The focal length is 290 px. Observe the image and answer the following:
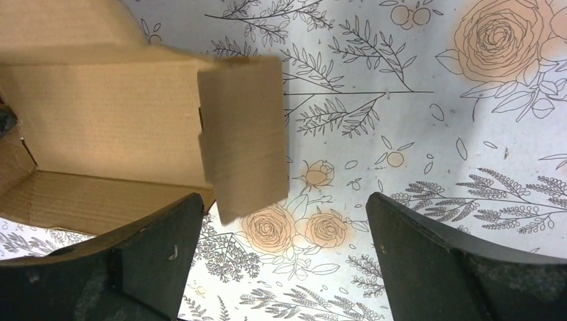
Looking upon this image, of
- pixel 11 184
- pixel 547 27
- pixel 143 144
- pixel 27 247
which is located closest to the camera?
pixel 547 27

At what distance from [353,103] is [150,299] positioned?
0.135 meters

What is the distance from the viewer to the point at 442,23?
0.144 metres

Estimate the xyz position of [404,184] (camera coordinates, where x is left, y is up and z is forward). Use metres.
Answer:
(-0.070, -0.012, 0.172)

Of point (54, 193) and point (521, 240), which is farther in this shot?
point (54, 193)

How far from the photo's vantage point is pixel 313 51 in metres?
0.164

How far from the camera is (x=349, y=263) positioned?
0.646ft

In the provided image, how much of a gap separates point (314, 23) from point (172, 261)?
139mm

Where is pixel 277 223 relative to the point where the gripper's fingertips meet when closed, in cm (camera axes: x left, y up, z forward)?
(0.6, -2.3, 5.3)

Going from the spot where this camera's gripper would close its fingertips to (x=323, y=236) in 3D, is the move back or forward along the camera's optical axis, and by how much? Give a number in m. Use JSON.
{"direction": "forward", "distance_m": 0.047}

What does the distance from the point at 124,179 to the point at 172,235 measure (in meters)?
0.143

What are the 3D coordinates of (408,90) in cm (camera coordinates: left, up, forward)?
(-6.7, 4.0, 15.7)

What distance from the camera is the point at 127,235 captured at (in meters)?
0.089

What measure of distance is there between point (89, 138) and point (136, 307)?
0.182m

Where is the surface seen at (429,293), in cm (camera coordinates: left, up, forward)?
(-4.3, -3.9, 8.5)

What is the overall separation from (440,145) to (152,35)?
191mm

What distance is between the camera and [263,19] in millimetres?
166

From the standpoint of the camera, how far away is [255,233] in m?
0.210

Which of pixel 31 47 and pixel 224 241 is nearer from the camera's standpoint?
pixel 31 47

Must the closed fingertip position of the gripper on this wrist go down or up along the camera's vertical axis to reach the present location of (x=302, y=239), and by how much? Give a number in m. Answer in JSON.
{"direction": "down", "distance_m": 0.034}

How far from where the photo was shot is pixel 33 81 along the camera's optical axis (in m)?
0.211

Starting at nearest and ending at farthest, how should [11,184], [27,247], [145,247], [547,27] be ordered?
1. [145,247]
2. [547,27]
3. [11,184]
4. [27,247]

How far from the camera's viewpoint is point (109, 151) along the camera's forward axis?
0.718 feet

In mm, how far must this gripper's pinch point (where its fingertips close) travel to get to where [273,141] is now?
37

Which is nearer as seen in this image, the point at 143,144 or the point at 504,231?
the point at 504,231

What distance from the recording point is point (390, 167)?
17.1cm
